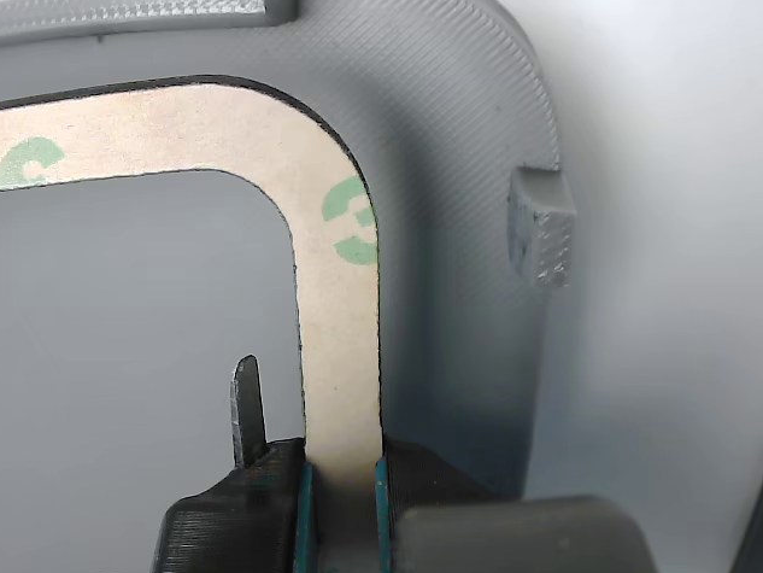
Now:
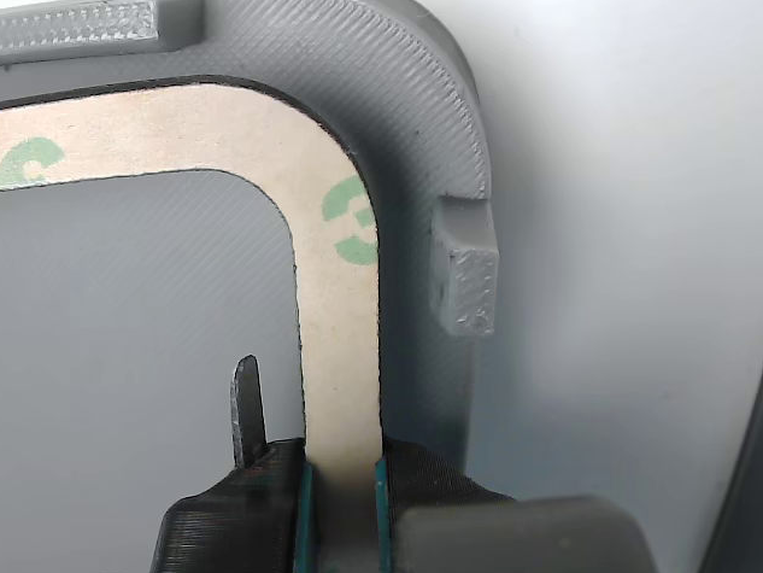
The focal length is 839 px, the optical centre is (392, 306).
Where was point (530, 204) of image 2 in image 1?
[591, 184]
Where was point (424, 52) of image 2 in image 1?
[506, 35]
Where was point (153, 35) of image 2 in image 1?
[260, 10]
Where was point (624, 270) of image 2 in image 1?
[677, 249]
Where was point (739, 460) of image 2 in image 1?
out of view
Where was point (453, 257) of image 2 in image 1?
[537, 217]
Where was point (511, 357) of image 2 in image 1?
[571, 330]
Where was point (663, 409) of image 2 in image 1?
[711, 383]
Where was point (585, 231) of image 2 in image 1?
[640, 210]
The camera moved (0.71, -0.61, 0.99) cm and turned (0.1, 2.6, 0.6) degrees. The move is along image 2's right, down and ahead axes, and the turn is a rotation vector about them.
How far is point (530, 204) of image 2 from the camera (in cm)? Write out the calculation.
In image 1: (591, 184)
Lens distortion: too large to triangulate
Depth ~ 18.3 cm
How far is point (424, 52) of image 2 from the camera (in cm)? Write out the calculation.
In image 1: (506, 35)
Lens distortion: too large to triangulate
Depth ~ 11.5 cm
